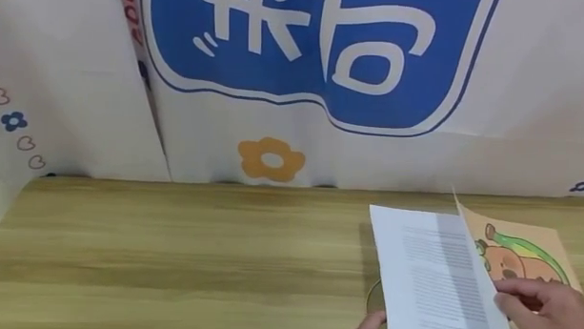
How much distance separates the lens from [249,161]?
69.9 centimetres

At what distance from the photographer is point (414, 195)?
2.418 feet

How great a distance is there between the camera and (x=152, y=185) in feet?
2.422

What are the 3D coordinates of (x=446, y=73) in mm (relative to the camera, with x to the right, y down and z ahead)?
(180, -117, 537)

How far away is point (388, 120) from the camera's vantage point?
1.926ft

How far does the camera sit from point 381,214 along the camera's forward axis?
0.616 metres

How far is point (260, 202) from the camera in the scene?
71.3cm

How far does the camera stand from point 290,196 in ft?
2.400

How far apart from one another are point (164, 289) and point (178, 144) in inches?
9.23

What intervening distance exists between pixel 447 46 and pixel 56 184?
2.031 ft

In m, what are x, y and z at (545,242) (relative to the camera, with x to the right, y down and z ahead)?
(0.367, 0.124, 0.645)

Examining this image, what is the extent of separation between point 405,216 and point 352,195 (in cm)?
13.0

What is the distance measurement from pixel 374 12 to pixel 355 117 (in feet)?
0.507

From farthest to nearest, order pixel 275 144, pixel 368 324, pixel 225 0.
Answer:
pixel 275 144
pixel 225 0
pixel 368 324

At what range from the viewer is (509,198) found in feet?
2.361

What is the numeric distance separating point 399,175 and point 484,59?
238 millimetres

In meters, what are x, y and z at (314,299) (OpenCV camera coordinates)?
(0.029, 0.193, 0.577)

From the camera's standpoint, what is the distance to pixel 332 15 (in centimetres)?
47.5

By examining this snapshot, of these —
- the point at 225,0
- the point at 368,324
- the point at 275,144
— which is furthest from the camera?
the point at 275,144

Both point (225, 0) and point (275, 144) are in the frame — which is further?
point (275, 144)

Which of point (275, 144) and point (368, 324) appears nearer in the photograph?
point (368, 324)

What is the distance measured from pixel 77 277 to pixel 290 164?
33.8 cm
